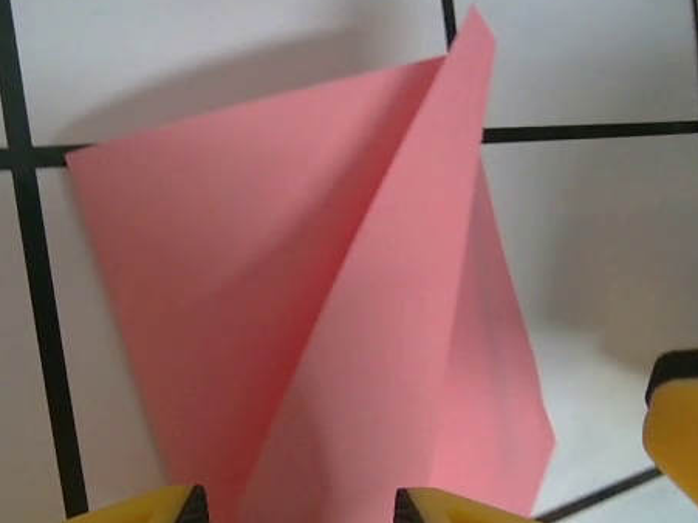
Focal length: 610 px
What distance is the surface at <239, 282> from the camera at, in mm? ~121 mm
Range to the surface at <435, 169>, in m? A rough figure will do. ~0.12 m
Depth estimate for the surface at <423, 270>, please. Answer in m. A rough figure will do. ~0.12 m
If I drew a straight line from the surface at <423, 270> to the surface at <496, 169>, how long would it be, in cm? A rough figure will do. ~5 cm
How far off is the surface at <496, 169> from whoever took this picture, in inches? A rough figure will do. ~6 in
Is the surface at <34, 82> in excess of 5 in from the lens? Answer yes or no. no
